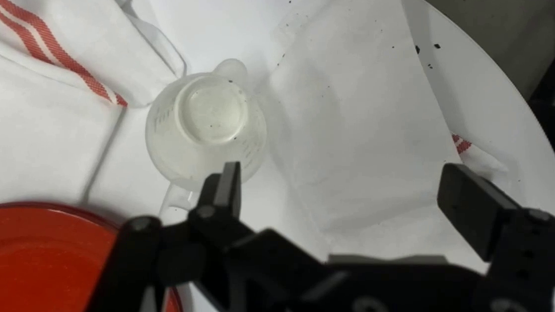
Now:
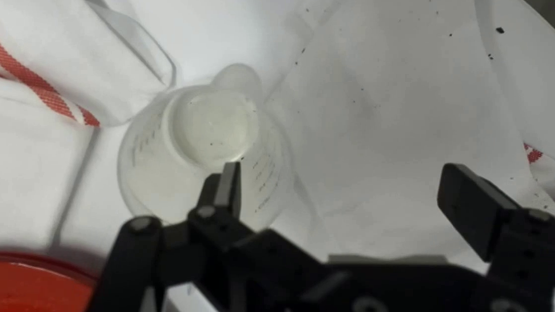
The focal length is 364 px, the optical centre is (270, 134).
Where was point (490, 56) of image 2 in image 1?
[430, 66]
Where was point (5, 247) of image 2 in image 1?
[46, 200]
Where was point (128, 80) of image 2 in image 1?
[150, 72]
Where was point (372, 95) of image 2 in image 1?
[336, 91]
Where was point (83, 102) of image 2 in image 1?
[115, 88]
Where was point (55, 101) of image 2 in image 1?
[96, 85]
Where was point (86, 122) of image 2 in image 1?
[118, 102]
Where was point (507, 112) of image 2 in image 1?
[436, 106]
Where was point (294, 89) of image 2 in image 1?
[276, 84]
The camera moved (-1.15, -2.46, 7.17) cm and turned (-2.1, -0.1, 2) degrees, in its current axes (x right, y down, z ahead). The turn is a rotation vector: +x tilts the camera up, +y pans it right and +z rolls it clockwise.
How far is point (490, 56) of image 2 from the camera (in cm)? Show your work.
In image 1: (430, 66)
Lens distortion: small
With the camera's turn undone = (430, 66) rotated by (2.1, 0.1, -2) degrees = (429, 46)
Parallax in x = 429 - 490 = -61 px
Pixels from centre = 429 - 270 = 159 px
Depth = (focal length · move right - pixels from centre · move ahead) / parallax = (364 · (-1.15) - 159 · 7.17) / (-61) = (-418.6 - 1140.03) / (-61) = -1558.63 / (-61) = 25.6 cm
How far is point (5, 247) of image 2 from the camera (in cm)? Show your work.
In image 1: (46, 200)
Lens distortion: small
With the camera's turn undone = (46, 200) rotated by (2.1, 0.1, -2) degrees = (50, 194)
Parallax in y = 194 - 247 = -53 px
Pixels from centre = 194 - 134 = 60 px
Depth = (focal length · move down - pixels from centre · move ahead) / parallax = (364 · (-2.46) - 60 · 7.17) / (-53) = (-895.44 - 430.2) / (-53) = -1325.64 / (-53) = 25.0 cm
